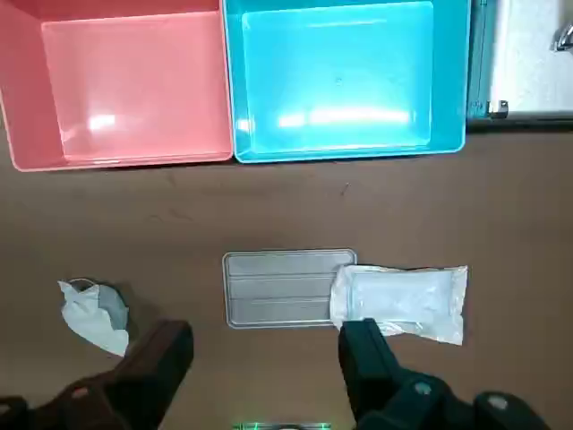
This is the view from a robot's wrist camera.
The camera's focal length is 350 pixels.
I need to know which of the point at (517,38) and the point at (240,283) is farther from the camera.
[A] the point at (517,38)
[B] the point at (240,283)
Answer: [B]
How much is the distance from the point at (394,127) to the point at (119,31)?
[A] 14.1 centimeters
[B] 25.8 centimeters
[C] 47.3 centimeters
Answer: [C]
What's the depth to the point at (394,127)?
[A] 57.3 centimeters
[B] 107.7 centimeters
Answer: [A]
